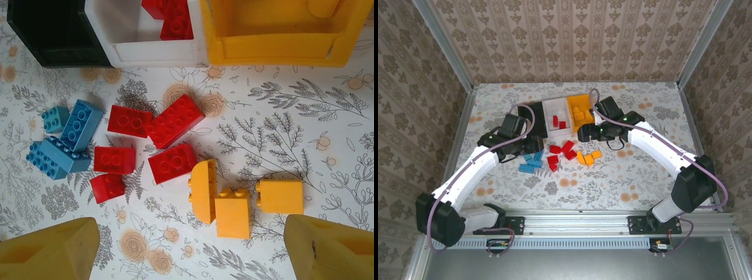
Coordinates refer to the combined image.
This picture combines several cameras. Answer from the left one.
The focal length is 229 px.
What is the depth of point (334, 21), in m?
0.209
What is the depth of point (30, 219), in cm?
36.0
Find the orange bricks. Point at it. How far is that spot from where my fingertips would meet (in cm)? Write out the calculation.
Where the fingertips would meet: at (191, 226), depth ≈ 9.3 cm
Orange bricks: at (231, 201), depth ≈ 21.9 cm
Ahead = object depth − fingertip depth = 21.9 − 9.3 = 12.6 cm
Right of the fingertips ≈ 3.9 cm
Down from the fingertips ≈ 2.4 cm
Total distance = √(ahead² + right² + down²) = √(12.6² + 3.9² + 2.4²) = 13.4 cm
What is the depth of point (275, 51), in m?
0.202
